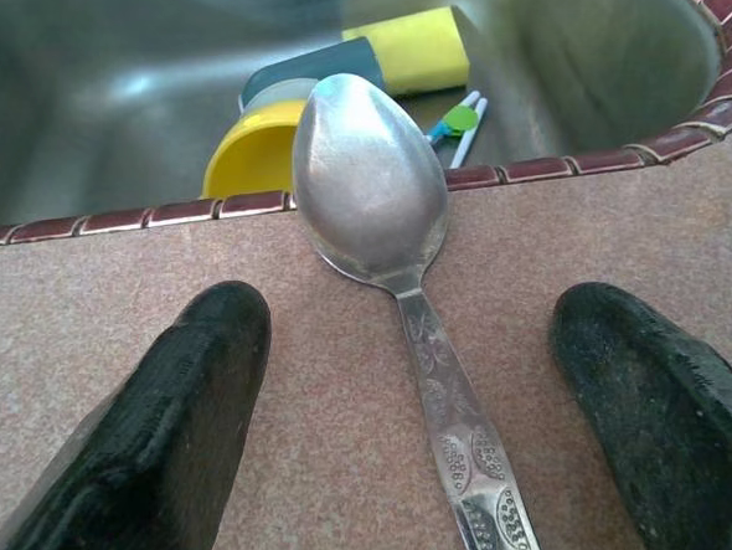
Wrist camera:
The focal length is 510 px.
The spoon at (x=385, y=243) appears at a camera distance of 0.11 meters.
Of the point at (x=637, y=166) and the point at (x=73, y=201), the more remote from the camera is the point at (x=73, y=201).
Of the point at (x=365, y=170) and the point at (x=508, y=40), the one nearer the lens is the point at (x=365, y=170).
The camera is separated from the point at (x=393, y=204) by 0.11 meters.
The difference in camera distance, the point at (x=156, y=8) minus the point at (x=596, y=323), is 0.30 meters.
